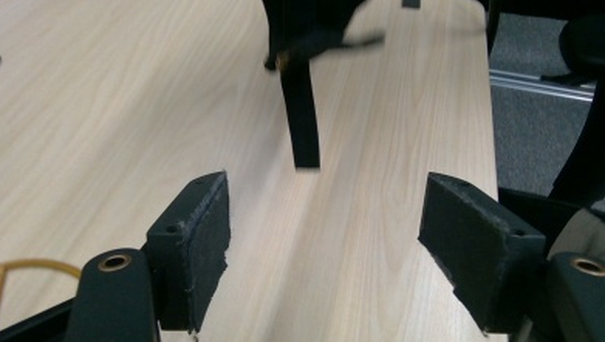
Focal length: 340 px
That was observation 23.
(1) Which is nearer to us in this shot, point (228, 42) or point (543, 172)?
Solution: Point (228, 42), it seems.
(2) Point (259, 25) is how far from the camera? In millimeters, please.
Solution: Its depth is about 385 mm.
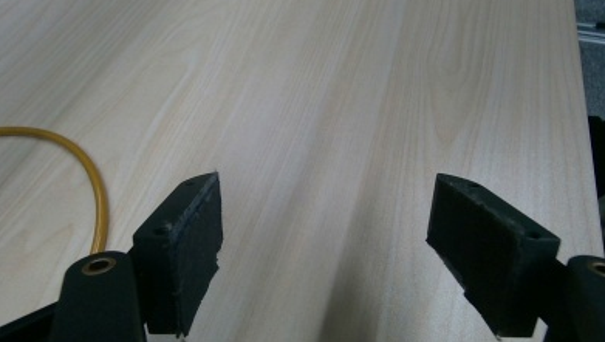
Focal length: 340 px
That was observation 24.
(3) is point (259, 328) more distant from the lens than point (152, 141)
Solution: no
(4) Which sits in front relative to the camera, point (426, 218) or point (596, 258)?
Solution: point (596, 258)
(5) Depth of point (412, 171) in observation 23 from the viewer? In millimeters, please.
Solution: 267 mm, roughly.
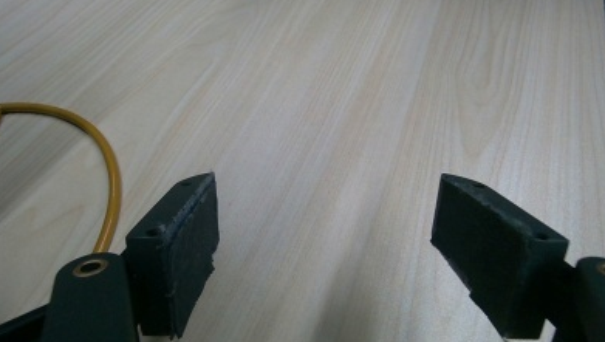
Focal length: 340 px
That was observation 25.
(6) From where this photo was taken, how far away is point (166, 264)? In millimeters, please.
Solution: 67 mm or so.
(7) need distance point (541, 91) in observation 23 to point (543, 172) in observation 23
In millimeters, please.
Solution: ~394 mm
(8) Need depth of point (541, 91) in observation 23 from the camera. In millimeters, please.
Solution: Somewhere near 1273 mm.
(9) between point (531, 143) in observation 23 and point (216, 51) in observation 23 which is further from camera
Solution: Point (531, 143) in observation 23 is farther.
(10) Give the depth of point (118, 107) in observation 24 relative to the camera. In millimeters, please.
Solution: About 201 mm.
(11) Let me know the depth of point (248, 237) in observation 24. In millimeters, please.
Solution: That's 156 mm.
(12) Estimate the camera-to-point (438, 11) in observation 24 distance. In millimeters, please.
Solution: Point (438, 11) in observation 24 sits about 231 mm away.
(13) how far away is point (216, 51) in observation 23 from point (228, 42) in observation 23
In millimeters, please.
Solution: My estimate is 20 mm.
